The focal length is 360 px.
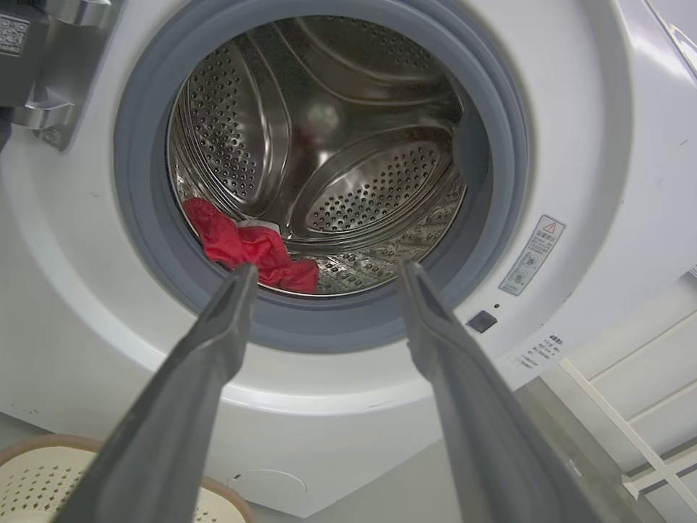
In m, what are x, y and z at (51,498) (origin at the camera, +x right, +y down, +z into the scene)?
(-0.339, 0.271, 0.386)

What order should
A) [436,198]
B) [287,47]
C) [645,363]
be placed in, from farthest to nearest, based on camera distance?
[645,363]
[436,198]
[287,47]

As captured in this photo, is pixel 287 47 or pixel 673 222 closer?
pixel 673 222

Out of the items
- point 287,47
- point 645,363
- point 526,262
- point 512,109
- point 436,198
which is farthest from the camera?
point 645,363

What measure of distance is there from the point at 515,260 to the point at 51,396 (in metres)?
0.529

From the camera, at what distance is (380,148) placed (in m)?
0.669

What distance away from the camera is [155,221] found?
307mm

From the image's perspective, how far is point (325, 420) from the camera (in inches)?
16.99

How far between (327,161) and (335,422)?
0.451 meters

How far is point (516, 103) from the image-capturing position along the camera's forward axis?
0.261 m

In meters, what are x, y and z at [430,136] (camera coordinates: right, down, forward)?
(0.151, -0.233, 0.668)

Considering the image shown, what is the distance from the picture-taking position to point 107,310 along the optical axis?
0.353m

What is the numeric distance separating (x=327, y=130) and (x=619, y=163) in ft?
1.528

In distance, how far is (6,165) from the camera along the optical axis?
0.849 ft

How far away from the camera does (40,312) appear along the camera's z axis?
329 mm

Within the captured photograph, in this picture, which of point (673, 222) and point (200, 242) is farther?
point (200, 242)

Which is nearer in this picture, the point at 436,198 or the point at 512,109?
the point at 512,109

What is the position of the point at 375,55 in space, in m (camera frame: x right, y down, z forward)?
(0.044, -0.332, 0.569)

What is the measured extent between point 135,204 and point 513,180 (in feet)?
1.041

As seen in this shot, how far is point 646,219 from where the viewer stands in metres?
0.302

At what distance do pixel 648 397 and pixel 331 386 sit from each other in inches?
101.22

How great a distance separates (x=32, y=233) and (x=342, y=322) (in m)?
0.302

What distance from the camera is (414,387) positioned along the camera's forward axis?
1.384 feet
